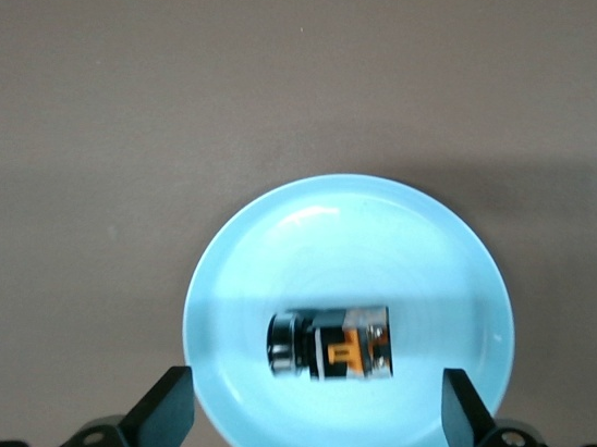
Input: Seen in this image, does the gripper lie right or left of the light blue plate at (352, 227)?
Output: Left
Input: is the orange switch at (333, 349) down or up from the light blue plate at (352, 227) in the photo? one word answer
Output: Down
